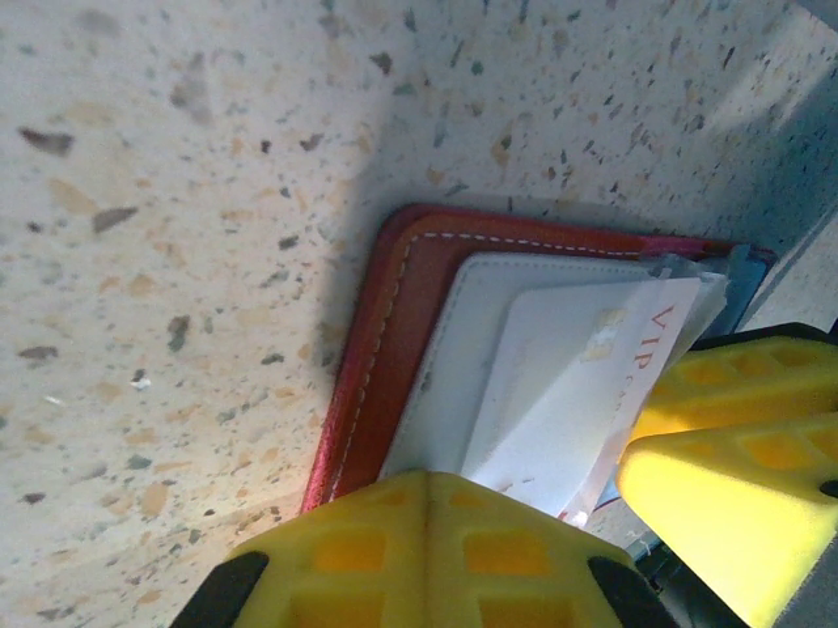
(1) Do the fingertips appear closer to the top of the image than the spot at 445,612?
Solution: Yes.
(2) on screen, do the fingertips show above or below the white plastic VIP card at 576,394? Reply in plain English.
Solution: The fingertips appear below the white plastic VIP card at 576,394 in the 2D image.
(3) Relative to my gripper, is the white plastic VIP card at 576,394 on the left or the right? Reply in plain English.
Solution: The white plastic VIP card at 576,394 is positioned to the gripper's right.
